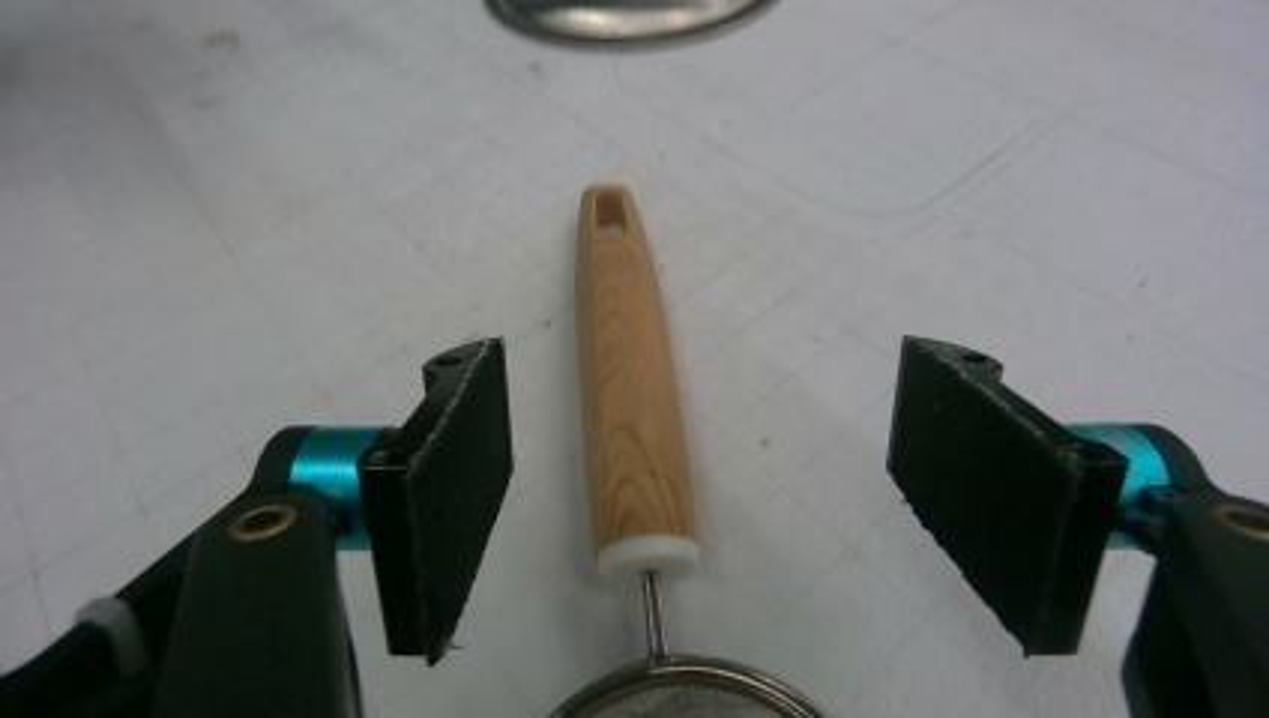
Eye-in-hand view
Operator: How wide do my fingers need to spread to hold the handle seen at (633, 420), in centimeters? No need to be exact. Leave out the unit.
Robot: 2
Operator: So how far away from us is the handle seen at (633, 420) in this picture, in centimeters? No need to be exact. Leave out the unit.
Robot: 14
